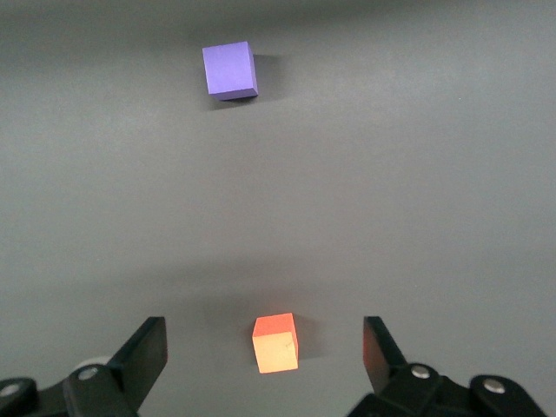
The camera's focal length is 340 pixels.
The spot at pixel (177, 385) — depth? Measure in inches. about 23.3 in
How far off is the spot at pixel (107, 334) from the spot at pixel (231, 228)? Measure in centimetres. about 29.5 cm
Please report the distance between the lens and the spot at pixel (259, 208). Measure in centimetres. about 53.1 cm
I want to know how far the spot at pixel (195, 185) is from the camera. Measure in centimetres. about 53.0 cm
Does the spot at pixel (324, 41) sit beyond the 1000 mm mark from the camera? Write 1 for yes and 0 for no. 0
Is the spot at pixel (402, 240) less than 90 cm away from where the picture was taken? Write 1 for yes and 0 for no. 1
